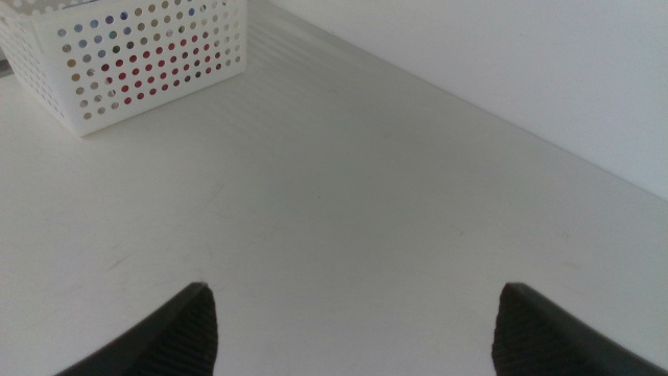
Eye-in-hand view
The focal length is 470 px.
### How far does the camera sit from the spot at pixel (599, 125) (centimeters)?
The camera is 54.1 centimeters from the spot at pixel (599, 125).

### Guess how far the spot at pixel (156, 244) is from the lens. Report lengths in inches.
Looks like 16.8 inches.

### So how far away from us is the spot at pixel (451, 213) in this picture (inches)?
The camera is 19.1 inches from the spot at pixel (451, 213).

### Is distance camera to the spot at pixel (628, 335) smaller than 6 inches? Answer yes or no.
No.

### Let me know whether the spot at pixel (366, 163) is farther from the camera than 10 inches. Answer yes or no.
Yes.

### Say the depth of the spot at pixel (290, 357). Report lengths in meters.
About 0.360 meters from the camera.

